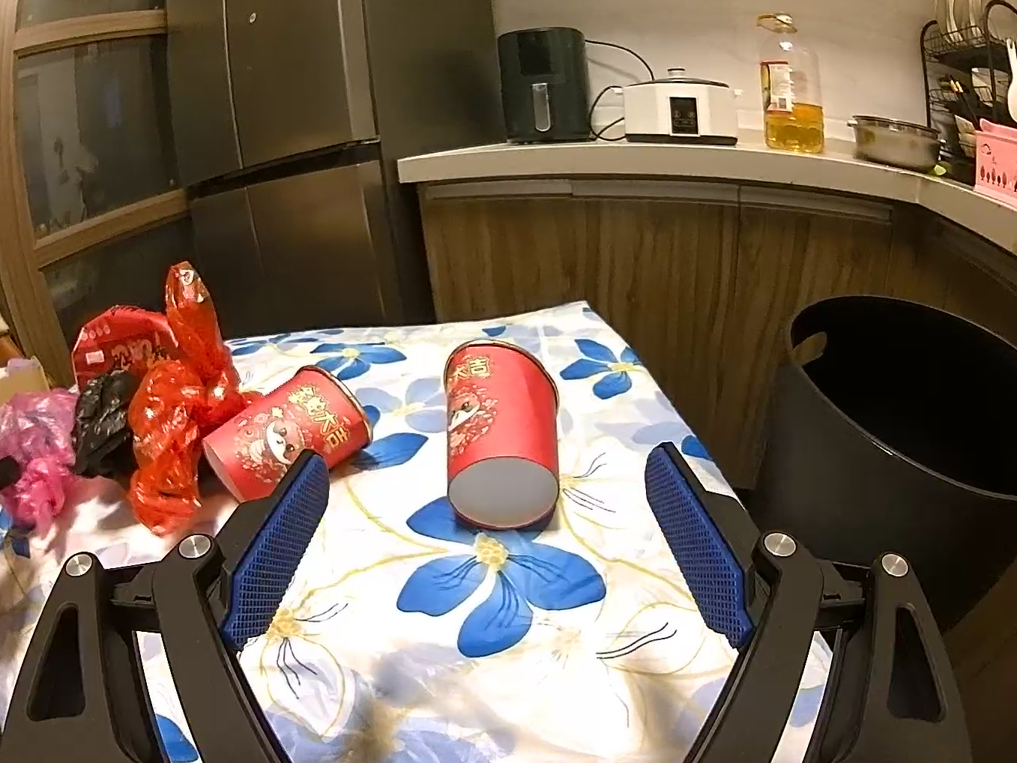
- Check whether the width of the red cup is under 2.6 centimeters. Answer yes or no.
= no
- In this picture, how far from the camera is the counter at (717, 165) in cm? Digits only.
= 62
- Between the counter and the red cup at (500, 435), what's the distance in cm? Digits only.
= 63
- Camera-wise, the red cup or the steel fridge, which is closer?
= red cup
